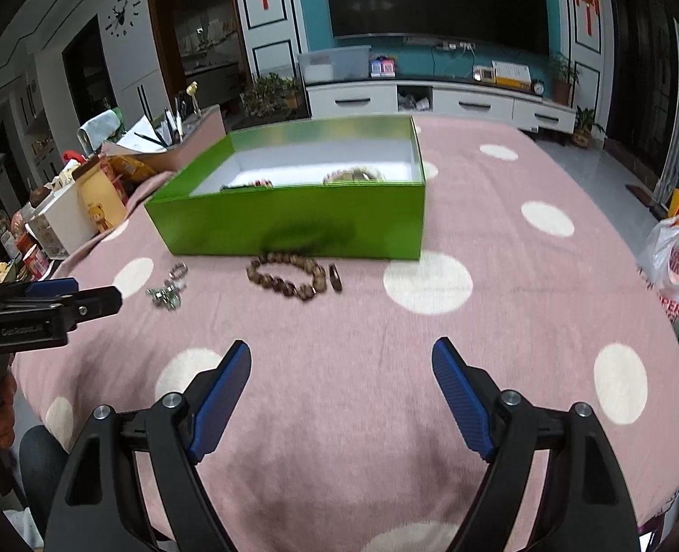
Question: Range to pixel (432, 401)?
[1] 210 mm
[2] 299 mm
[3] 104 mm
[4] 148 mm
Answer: [4] 148 mm

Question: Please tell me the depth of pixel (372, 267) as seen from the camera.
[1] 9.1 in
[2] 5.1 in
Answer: [1] 9.1 in

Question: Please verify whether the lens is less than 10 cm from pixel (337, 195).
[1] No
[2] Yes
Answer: [1] No

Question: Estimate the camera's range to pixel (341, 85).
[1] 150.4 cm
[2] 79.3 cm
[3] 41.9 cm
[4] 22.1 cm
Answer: [1] 150.4 cm

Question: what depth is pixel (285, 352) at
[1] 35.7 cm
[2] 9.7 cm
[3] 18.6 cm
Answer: [3] 18.6 cm

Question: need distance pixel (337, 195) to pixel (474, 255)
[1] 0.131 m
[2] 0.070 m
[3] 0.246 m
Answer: [1] 0.131 m

